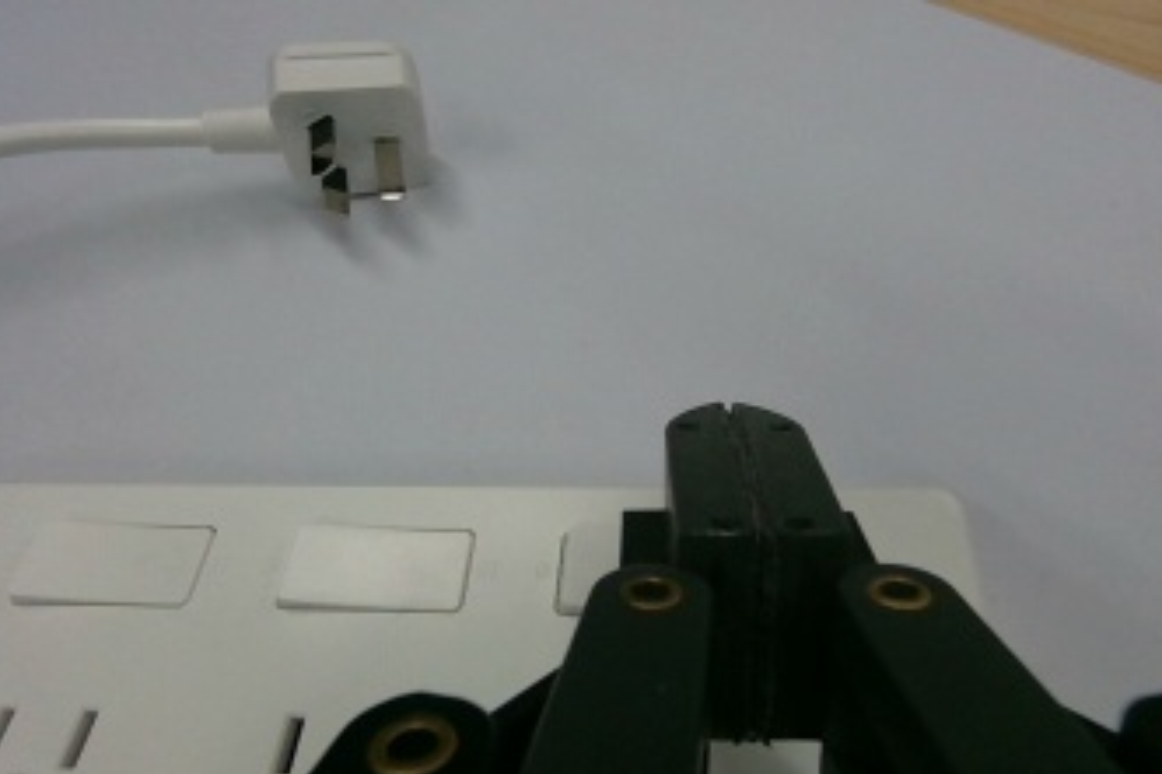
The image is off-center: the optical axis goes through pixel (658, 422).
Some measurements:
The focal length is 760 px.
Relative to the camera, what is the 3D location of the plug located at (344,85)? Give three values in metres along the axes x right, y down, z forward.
[-0.074, -0.079, 0.178]

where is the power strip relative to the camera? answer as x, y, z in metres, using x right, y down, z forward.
[-0.074, 0.031, 0.115]

